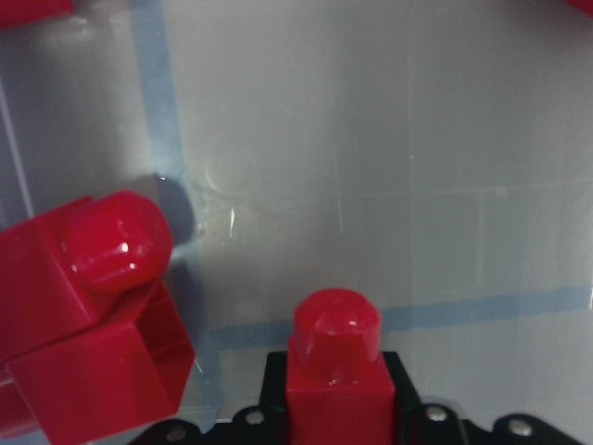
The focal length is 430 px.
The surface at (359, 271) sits 15.4 centimeters from the camera.
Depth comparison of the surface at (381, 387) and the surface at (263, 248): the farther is the surface at (263, 248).
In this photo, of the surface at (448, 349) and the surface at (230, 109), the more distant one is the surface at (448, 349).
